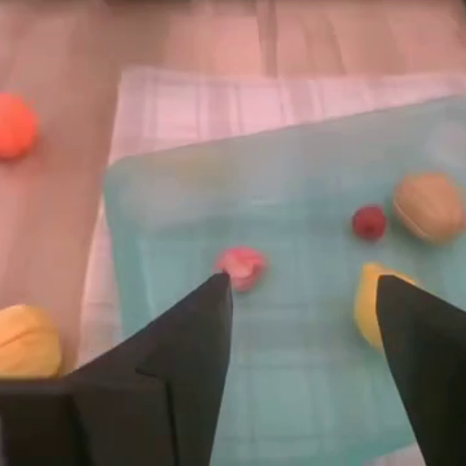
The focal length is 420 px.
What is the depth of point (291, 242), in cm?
29.9
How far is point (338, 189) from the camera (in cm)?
32.2
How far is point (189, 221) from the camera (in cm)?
30.3
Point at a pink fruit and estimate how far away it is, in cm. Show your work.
Location: (240, 260)
Edge pixels: (226, 250), (257, 280)
Apparent span = sqrt((257 - 226)^2 + (280 - 250)^2) = 43 px
Real span: about 2.7 cm
Distance from the camera = focal length * real span / apparent span = 420 * 2.7 / 43 = 26.4 cm
